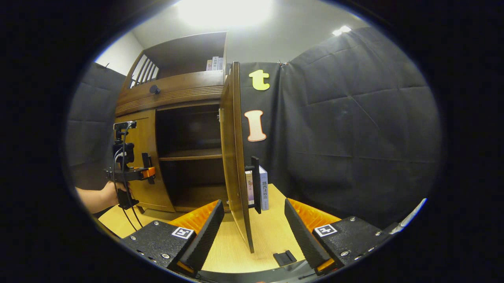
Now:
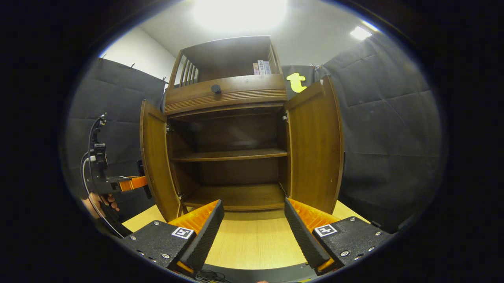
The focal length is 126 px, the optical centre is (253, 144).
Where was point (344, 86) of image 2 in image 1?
[307, 83]
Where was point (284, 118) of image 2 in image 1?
[217, 116]
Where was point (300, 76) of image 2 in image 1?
[264, 73]
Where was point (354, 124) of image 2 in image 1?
[314, 123]
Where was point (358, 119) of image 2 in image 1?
[318, 117]
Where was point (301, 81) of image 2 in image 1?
[264, 79]
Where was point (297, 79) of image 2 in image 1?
[260, 77]
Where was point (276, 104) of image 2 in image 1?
[211, 102]
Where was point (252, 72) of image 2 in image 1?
[204, 69]
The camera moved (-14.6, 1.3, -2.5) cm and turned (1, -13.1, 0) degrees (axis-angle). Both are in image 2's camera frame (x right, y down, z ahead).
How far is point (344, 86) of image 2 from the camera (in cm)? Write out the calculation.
In image 1: (307, 83)
Lens distortion: too large to triangulate
Estimated depth ≈ 68.5 cm
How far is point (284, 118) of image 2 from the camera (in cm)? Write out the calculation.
In image 1: (217, 116)
Lens distortion: too large to triangulate
Estimated depth ≈ 47.1 cm
